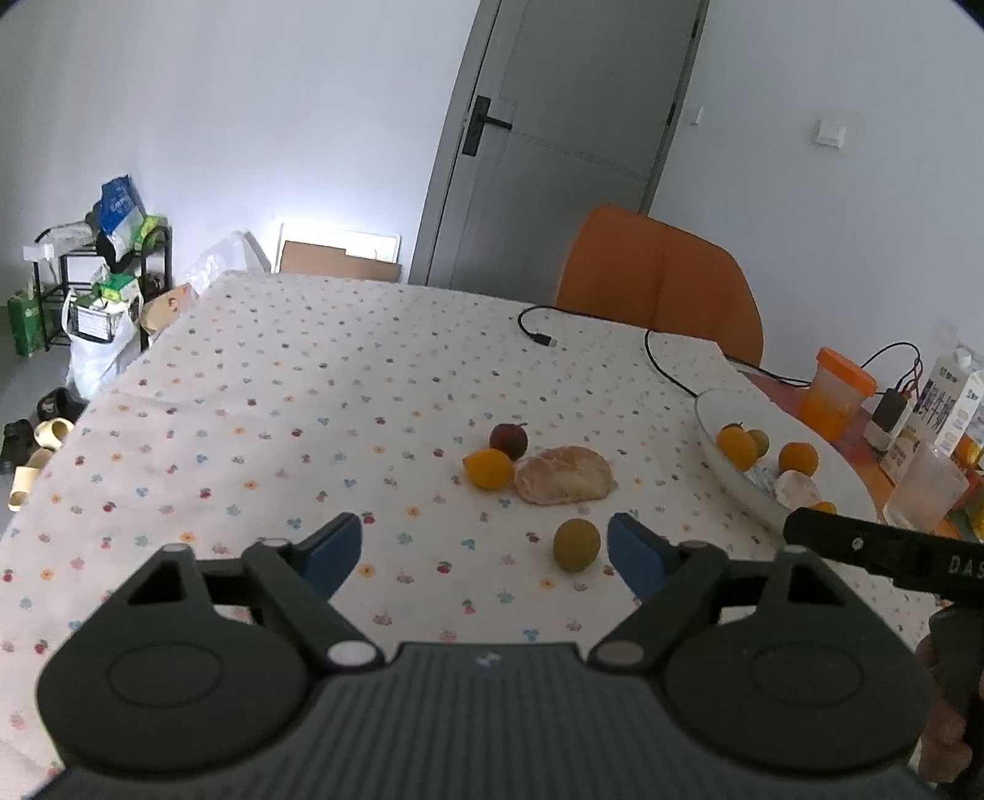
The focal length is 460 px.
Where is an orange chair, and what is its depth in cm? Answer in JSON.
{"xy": [658, 284], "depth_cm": 82.6}
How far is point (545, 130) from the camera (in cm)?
147.4
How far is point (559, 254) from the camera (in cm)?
176.7
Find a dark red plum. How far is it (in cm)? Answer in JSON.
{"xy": [508, 439], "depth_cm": 29.4}
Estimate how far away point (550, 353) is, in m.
0.46
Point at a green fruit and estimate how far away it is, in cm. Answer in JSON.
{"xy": [577, 544], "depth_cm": 22.3}
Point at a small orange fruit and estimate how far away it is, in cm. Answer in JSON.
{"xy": [488, 469], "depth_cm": 26.5}
